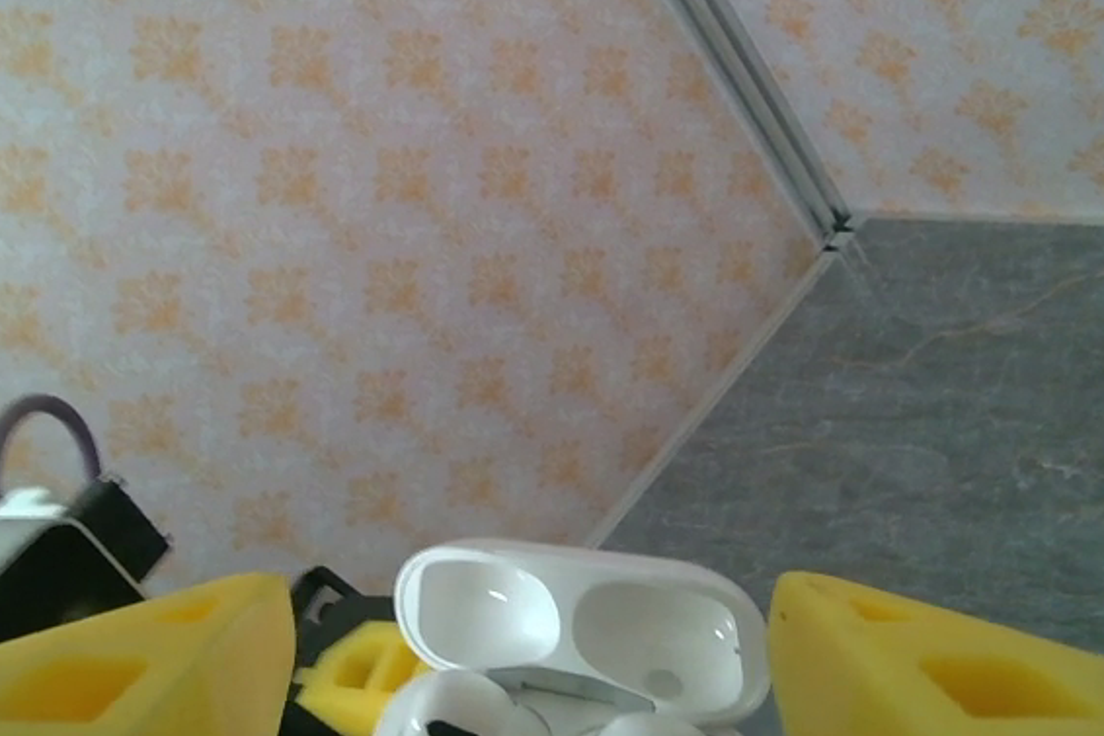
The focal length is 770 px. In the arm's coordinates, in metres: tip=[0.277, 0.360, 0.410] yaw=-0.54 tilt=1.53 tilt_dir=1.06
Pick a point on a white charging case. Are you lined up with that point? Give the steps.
White charging case: pixel (591, 637)
Going straight down, the gripper lands at: (641, 709)
Gap right in the picture ≈ -0.005 m
Gap up in the picture ≈ 0.012 m
Picture right, in the arm's axes = (cos(yaw), sin(yaw)) = (cos(-0.54), sin(-0.54)) = (0.858, -0.514)
Picture up, in the arm's axes = (-sin(yaw), cos(yaw)) = (0.514, 0.858)
Move = gap right * picture right + gap up * picture up = -0.005 * (0.858, -0.514) + 0.012 * (0.514, 0.858) = (0.002, 0.013) m
Target = tip + move = (0.277, 0.360) + (0.002, 0.013) = (0.279, 0.373) m
Length of the move = sqrt(0.002^2 + 0.013^2) = 0.013 m
Lined up (within 0.02 m)? 0.013 < 0.02, so yes
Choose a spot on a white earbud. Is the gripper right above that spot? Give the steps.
White earbud: pixel (467, 735)
Going straight down, the gripper lands at: (641, 709)
Gap right in the picture ≈ -0.025 m
Gap up in the picture ≈ 0.003 m
Picture right, in the arm's axes = (cos(yaw), sin(yaw)) = (cos(-0.54), sin(-0.54)) = (0.858, -0.514)
Picture up, in the arm's axes = (-sin(yaw), cos(yaw)) = (0.514, 0.858)
Move = gap right * picture right + gap up * picture up = -0.025 * (0.858, -0.514) + 0.003 * (0.514, 0.858) = (-0.020, 0.015) m
Target = tip + move = (0.277, 0.360) + (-0.020, 0.015) = (0.257, 0.375) m
Length of the move = sqrt((-0.020)^2 + 0.015^2) = 0.025 m
Lined up (within 0.02 m)? 0.025 >= 0.02, so no
